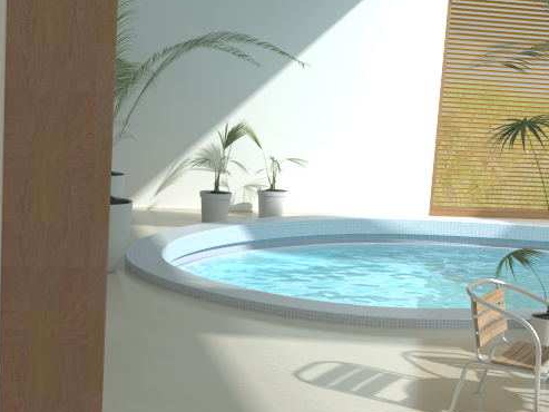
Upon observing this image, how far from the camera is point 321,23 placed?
13.5 m

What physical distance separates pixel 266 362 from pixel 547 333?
1926 mm

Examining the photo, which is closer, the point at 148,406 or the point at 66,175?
the point at 66,175

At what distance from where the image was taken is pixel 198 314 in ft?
24.7

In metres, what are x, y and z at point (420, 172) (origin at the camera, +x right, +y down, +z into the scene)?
(2.07, -0.48, 14.13)

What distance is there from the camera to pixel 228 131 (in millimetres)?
13386

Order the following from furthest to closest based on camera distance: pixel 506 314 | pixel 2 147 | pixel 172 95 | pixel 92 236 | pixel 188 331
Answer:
pixel 172 95
pixel 188 331
pixel 506 314
pixel 92 236
pixel 2 147

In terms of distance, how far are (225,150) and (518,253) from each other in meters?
7.10

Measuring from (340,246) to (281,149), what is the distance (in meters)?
1.70

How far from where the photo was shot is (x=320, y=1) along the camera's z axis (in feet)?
44.1

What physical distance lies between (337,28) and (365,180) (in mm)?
2143

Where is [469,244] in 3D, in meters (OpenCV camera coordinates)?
(2.67, 0.53, 13.64)

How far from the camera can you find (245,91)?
526 inches

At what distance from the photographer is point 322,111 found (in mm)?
13665

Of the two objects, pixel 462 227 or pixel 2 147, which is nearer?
pixel 2 147

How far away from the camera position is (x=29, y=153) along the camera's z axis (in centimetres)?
275

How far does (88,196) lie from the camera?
2.81m

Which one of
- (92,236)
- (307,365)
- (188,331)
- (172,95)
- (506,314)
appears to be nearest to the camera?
(92,236)

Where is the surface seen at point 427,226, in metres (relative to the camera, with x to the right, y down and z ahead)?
(2.06, 0.28, 13.43)

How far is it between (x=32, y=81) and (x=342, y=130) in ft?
36.7

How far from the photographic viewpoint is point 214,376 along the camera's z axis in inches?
236

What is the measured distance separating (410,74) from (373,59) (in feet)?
1.89

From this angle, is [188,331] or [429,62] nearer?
[188,331]
